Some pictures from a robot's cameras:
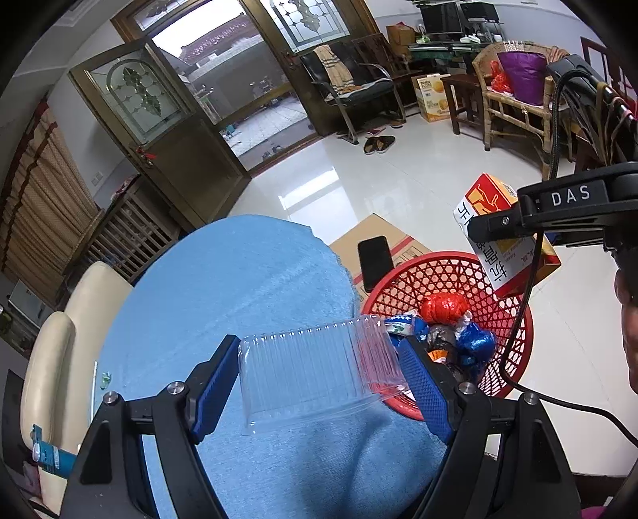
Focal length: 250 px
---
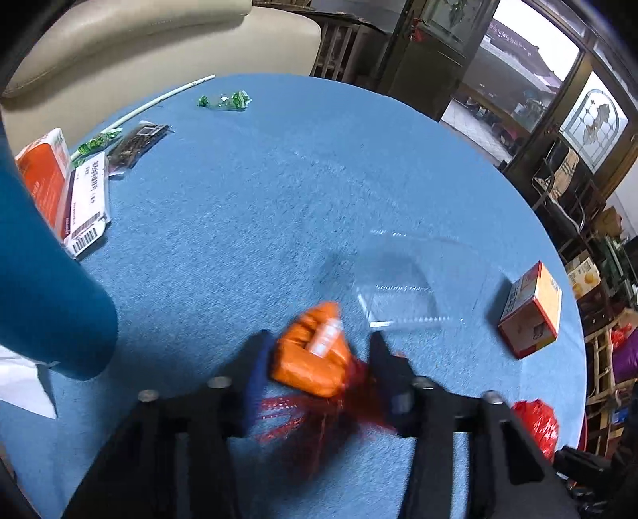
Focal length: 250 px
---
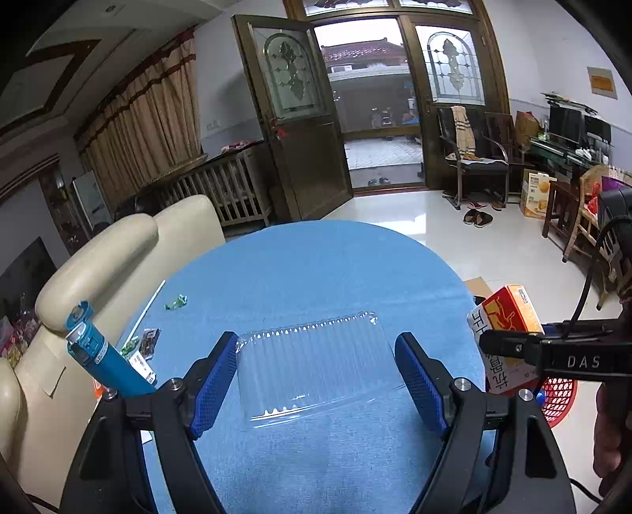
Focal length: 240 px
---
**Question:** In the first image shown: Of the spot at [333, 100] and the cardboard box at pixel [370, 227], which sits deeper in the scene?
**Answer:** the spot at [333, 100]

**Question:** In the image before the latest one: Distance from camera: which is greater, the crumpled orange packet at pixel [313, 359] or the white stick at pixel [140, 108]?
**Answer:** the white stick

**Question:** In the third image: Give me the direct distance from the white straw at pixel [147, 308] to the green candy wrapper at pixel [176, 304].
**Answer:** about 5.3 in

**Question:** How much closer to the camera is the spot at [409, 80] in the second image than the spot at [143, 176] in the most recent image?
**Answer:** 55.2 in

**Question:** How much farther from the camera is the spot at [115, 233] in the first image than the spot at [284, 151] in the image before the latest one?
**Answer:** 55.5 in

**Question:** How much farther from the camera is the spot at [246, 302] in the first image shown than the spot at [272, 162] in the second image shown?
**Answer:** 7.2 in

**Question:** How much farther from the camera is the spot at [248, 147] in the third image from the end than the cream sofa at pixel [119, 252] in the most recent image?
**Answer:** 78.2 in

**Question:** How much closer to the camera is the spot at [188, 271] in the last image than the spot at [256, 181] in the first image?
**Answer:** 62.9 in

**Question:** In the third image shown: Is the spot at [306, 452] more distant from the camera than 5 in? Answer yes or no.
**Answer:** yes

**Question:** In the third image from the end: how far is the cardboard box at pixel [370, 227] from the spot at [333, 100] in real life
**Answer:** about 71.1 in

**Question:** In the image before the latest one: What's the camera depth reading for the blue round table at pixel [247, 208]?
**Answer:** about 6.6 in

